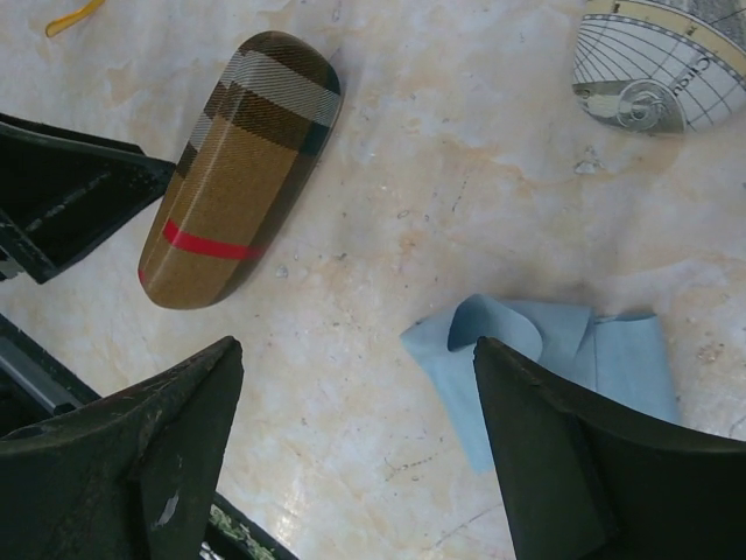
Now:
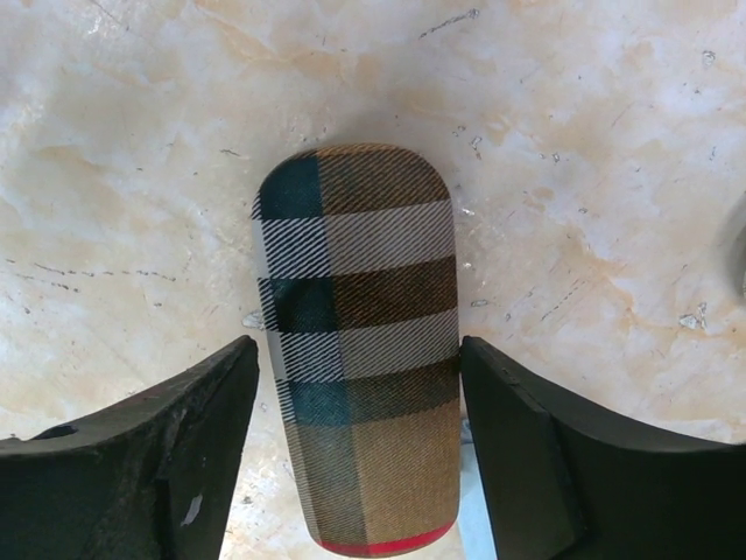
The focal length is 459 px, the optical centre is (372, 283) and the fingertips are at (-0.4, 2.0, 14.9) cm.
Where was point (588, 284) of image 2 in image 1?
[475, 170]
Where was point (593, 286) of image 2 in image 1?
[480, 170]
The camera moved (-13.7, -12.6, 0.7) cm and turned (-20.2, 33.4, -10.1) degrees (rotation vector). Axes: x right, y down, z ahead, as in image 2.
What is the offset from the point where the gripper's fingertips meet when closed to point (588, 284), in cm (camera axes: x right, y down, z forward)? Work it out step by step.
Match in image 1: (475, 170)
Lens distortion: small
Without the rotation = (475, 170) rotated by (20.2, -33.4, 10.1) degrees = (231, -39)
Disparity in x = 231 - 588 = -357 px
Pixels from centre = 231 - 372 = -141 px
Depth = (focal length × move right - pixels from centre × move ahead) / disparity = (459 × (-13.7) - (-141) × 0.7) / (-357) = (-6288.3 - (-98.7)) / (-357) = -6189.6 / (-357) = 17.3 cm
Right of the camera = (x - centre x) × depth / focal length = (588 - 372) × 17.3 / 459 = 8.1 cm
Down from the camera = (y - centre y) × depth / focal length = (284 - 283) × 17.3 / 459 = 0.0 cm
From the fingertips = (right, down, depth) - fingertips = (8.1, 0.0, 17.3) - (-0.4, 2.0, 14.9) = (8.5, -2.0, 2.4) cm
Between the fingers? no
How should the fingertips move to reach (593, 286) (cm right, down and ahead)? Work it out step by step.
Match in image 1: (480, 170)
Lens distortion: small
Without the rotation = (480, 170) rotated by (20.2, -33.4, 10.1) degrees = (237, -36)
Disparity in x = 237 - 593 = -356 px
Pixels from centre = 237 - 372 = -135 px
Depth = (focal length × move right - pixels from centre × move ahead) / disparity = (459 × (-13.7) - (-135) × 0.7) / (-356) = (-6288.3 - (-94.5)) / (-356) = -6193.8 / (-356) = 17.4 cm
Right of the camera = (x - centre x) × depth / focal length = (593 - 372) × 17.4 / 459 = 8.4 cm
Down from the camera = (y - centre y) × depth / focal length = (286 - 283) × 17.4 / 459 = 0.1 cm
From the fingertips = (right, down, depth) - fingertips = (8.4, 0.1, 17.4) - (-0.4, 2.0, 14.9) = (8.8, -1.9, 2.5) cm
Between the fingers? no
